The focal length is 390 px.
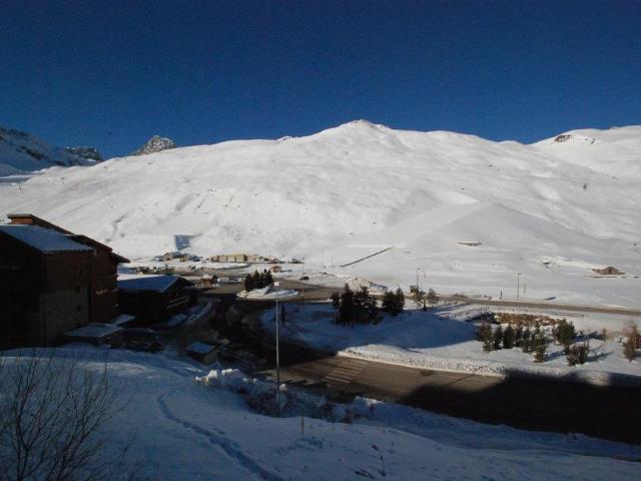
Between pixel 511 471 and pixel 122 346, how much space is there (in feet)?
70.3

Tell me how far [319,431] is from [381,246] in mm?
67830

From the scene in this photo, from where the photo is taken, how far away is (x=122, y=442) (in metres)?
7.61

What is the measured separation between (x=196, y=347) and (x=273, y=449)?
15.0 m

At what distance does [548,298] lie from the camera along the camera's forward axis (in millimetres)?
40969

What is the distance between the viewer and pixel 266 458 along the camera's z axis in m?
7.92

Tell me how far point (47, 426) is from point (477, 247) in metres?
73.7

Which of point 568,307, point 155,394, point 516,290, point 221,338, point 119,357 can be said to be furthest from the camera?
point 516,290

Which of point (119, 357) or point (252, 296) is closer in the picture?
point (119, 357)

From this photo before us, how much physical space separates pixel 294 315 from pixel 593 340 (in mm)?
21647

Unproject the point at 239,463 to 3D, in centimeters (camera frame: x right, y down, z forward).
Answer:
(-155, 429, 749)

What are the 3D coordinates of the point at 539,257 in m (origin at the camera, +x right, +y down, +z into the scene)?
(37.17, 2.81, 66.19)

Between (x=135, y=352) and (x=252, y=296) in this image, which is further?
(x=252, y=296)

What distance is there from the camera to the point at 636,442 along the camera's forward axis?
14398mm

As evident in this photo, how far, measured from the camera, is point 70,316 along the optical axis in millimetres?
23078

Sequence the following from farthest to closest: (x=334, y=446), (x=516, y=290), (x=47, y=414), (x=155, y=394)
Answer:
(x=516, y=290) > (x=155, y=394) > (x=334, y=446) > (x=47, y=414)

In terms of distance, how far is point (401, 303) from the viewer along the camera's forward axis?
32188 millimetres

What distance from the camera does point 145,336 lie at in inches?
1030

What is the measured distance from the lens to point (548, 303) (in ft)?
126

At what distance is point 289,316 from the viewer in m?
32.4

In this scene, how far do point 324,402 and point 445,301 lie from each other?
89.0 feet

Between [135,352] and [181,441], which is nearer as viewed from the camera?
[181,441]

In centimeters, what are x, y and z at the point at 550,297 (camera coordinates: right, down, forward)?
(2443, 601, 4141)
